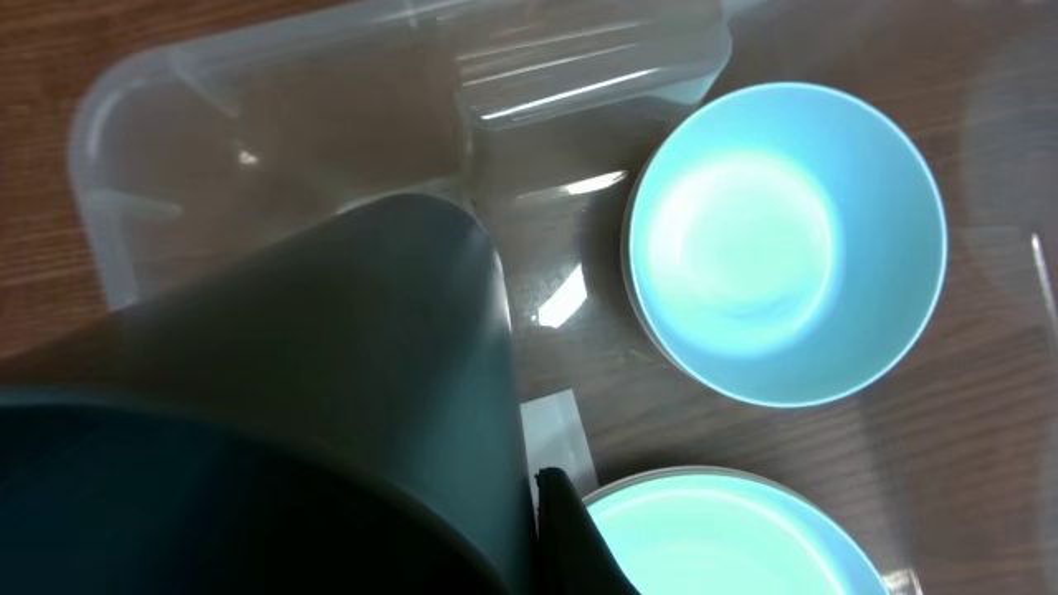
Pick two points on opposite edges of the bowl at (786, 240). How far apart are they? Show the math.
True size ≈ 12.9 cm
Edge pixels: (704, 382), (870, 105)
Size in the image = √((870 - 704)² + (382 - 105)²) = 323 px
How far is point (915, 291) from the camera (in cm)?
21.4
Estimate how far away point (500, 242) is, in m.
0.27
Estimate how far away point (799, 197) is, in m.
0.25
